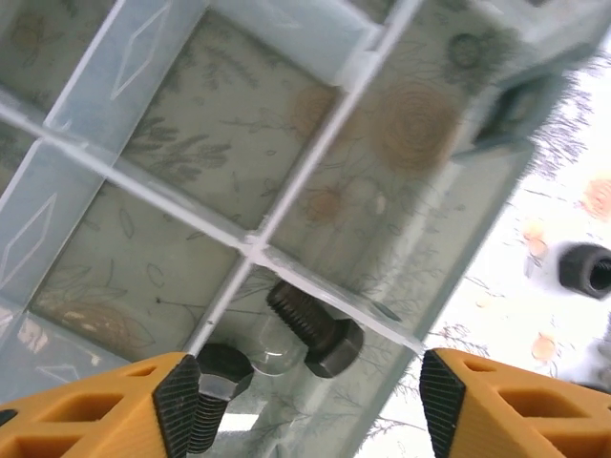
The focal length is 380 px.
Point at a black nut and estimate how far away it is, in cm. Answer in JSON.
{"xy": [584, 267], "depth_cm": 17.2}
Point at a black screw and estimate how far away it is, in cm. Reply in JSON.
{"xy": [334, 341], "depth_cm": 14.7}
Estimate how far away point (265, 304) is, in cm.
16.6
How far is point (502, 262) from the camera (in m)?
0.181
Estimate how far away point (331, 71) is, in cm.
14.7
